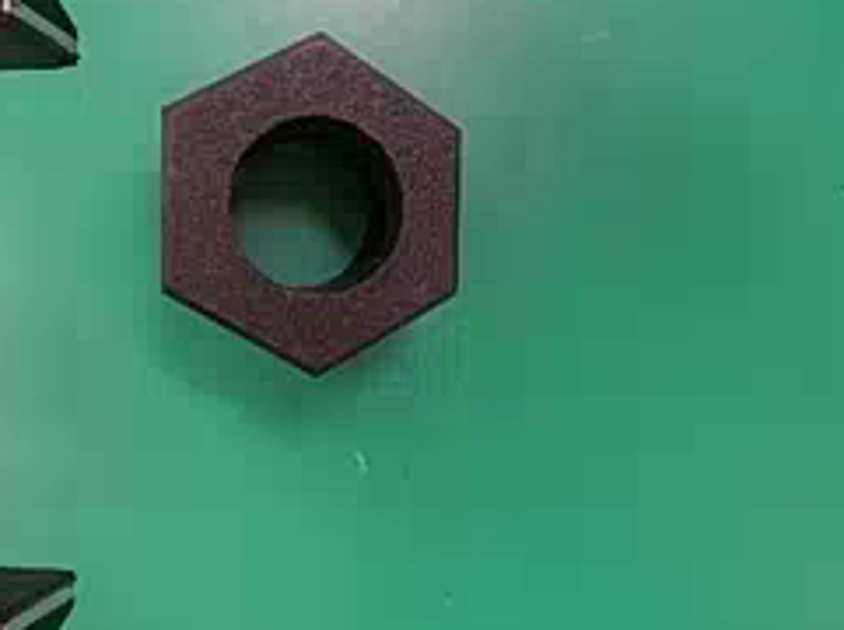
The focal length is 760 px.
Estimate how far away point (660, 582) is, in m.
0.321
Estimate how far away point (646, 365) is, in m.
0.312
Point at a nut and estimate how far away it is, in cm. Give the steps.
Pixel: (309, 92)
Edges: (313, 36), (313, 372)
Apparent span = 372 − 36 = 336 px
True span ≈ 9.6 cm
Depth = focal length × true span ÷ apparent span = 760 × 9.6 ÷ 336 = 21.7 cm
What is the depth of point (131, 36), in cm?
25.0
